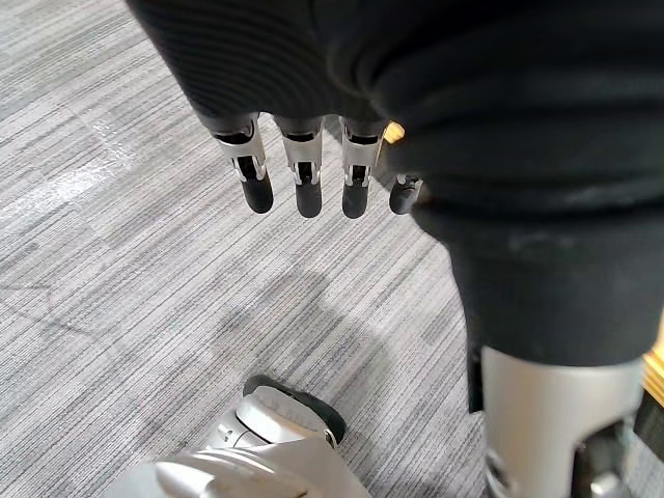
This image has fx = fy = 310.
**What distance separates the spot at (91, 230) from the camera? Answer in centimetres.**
53.9

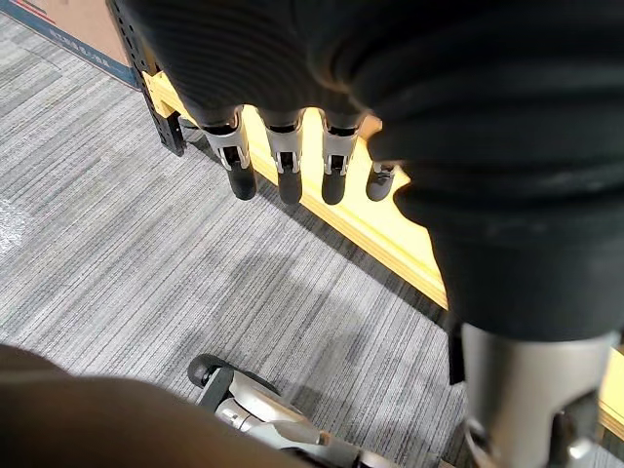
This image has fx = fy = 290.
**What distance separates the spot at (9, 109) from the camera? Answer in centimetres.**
58.6

